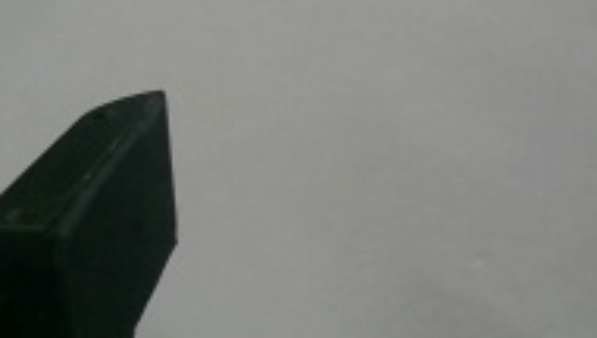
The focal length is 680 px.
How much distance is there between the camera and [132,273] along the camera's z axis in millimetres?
87

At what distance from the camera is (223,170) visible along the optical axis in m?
0.216

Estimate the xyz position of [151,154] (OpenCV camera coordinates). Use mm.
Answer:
(-20, -2, 94)

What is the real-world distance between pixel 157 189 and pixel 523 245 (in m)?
0.111

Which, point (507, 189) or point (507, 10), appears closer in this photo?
point (507, 189)

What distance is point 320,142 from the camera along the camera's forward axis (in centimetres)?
20.9

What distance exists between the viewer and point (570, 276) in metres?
0.167

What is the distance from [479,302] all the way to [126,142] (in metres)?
0.115

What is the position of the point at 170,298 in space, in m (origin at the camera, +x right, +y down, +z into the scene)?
(-0.036, 0.037, 0.202)

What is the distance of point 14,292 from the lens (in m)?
0.071

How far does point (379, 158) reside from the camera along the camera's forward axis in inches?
7.87

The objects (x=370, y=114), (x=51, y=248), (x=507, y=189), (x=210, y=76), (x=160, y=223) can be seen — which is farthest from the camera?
(x=210, y=76)

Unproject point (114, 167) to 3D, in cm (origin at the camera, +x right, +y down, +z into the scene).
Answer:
(-2.2, 0.0, 8.2)

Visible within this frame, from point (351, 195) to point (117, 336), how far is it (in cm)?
12.0

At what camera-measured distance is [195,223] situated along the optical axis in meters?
0.211

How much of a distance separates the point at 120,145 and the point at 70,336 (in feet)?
0.078

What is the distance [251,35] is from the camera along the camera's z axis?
0.238 meters

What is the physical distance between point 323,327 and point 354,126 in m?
0.060

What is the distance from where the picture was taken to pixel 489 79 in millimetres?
200

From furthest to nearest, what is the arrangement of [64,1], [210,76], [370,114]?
1. [64,1]
2. [210,76]
3. [370,114]

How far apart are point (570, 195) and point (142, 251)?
0.125m

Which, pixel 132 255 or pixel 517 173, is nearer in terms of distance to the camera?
pixel 132 255
